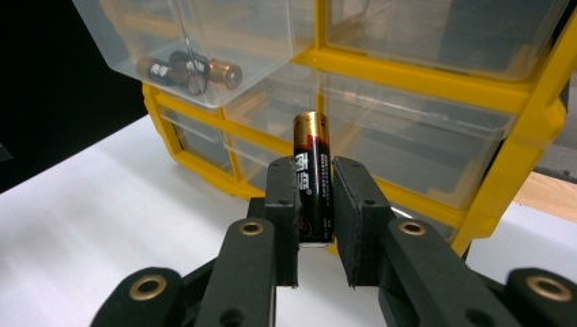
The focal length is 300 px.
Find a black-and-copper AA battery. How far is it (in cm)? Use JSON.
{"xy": [310, 123], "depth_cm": 9.6}
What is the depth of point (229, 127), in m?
0.313
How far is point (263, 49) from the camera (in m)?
0.163
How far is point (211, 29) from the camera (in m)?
0.133
